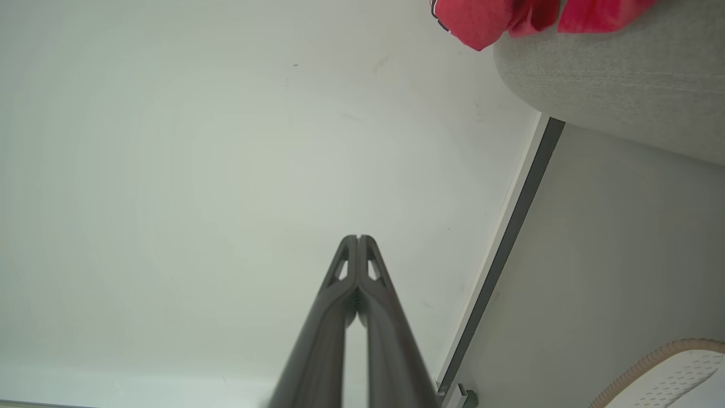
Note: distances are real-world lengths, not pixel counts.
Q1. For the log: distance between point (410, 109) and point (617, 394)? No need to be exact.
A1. 0.57 m.

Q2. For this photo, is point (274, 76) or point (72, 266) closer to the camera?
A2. Point (274, 76).

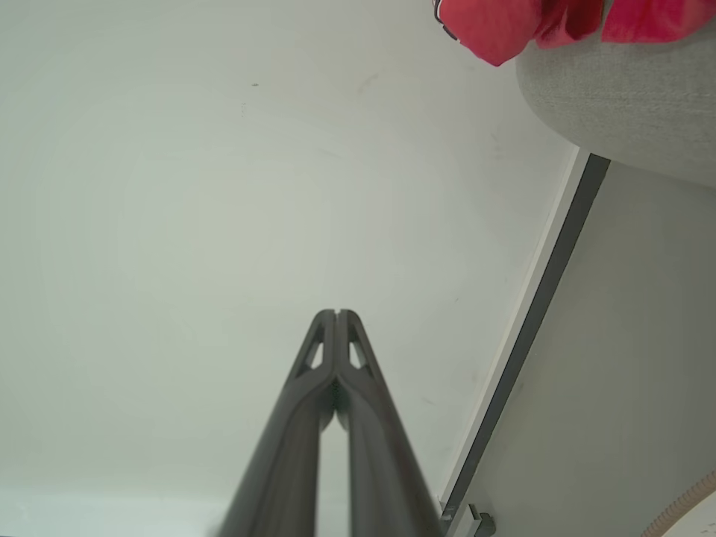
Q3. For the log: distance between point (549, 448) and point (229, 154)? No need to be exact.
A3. 0.81 m.

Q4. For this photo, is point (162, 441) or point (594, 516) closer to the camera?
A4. Point (594, 516).

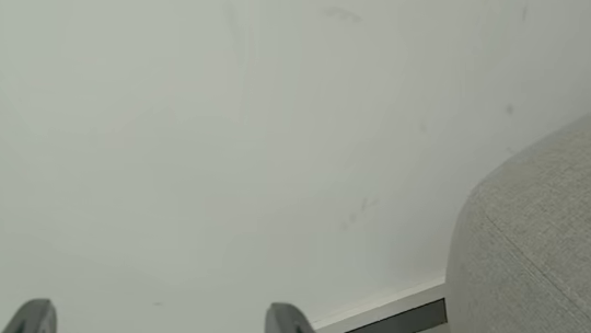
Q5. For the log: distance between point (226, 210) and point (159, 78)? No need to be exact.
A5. 0.18 m.

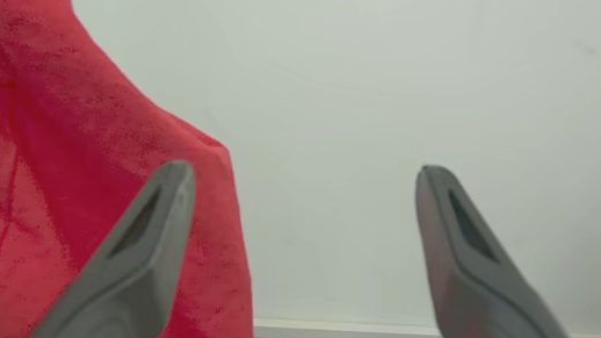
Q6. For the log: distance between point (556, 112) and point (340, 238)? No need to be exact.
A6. 0.30 m.

